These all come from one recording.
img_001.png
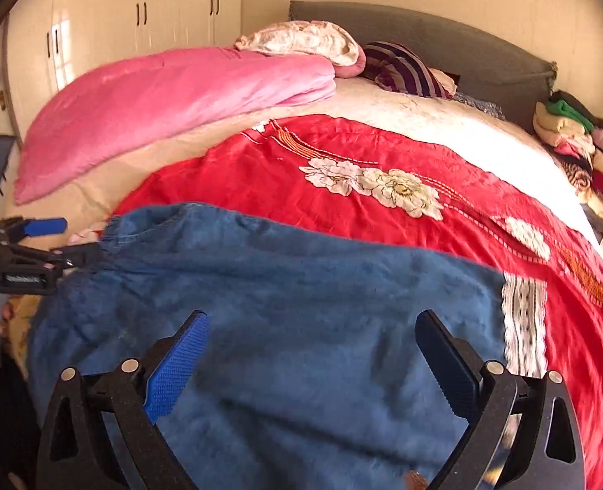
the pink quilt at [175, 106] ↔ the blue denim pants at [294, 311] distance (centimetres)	55.0
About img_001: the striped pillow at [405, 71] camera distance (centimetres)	101.1
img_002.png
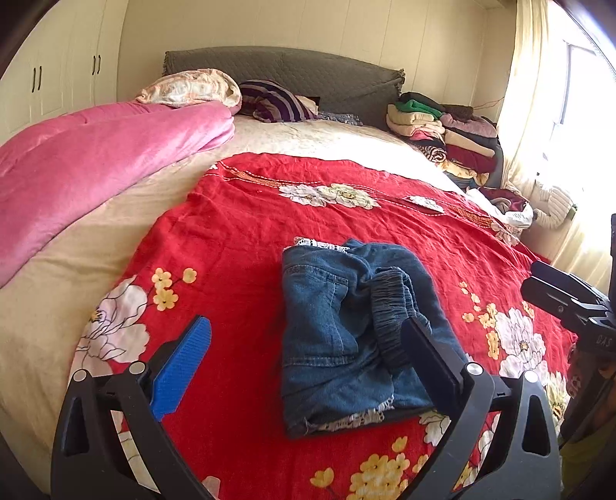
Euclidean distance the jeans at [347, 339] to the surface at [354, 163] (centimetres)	60.3
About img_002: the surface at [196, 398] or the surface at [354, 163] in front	surface at [196, 398]
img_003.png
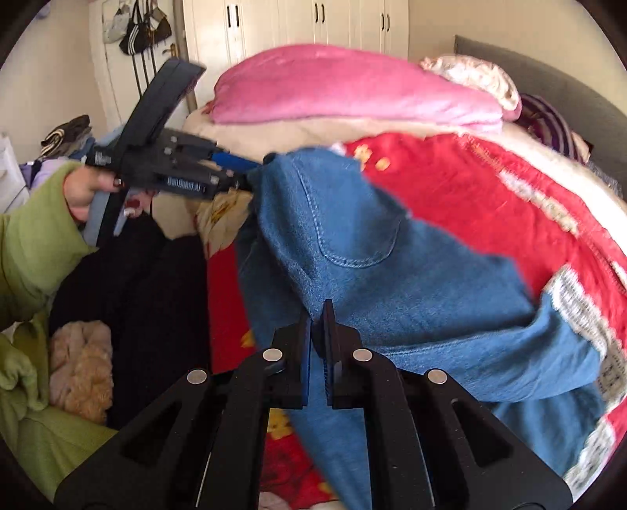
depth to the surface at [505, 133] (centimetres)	69.7
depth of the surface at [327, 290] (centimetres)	14.2
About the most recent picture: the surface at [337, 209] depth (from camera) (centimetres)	18.3
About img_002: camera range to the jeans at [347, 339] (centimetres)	17.8
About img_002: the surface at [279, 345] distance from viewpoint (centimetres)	21.1
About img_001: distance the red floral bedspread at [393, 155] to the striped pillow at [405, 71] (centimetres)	102.6
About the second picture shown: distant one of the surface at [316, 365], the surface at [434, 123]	surface at [434, 123]
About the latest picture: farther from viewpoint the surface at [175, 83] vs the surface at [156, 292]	surface at [156, 292]
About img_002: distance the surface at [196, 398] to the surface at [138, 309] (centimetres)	11.1
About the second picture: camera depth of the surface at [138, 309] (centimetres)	19.5
